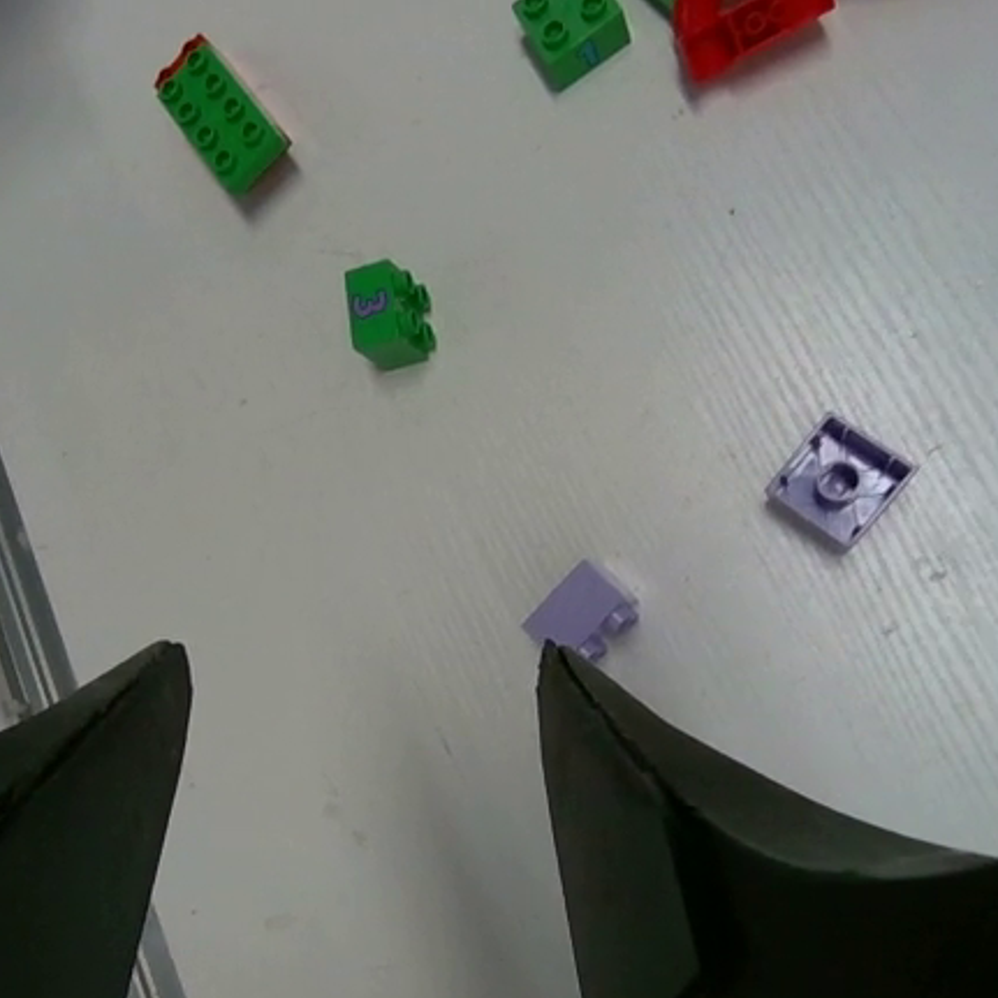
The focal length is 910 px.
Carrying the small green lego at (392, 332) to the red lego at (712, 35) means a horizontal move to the right in the frame.
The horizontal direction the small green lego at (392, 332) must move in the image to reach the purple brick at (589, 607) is right.
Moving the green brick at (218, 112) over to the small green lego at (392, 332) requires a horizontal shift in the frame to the right.
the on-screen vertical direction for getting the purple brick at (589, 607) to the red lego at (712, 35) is up
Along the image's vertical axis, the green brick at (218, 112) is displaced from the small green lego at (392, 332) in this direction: up.
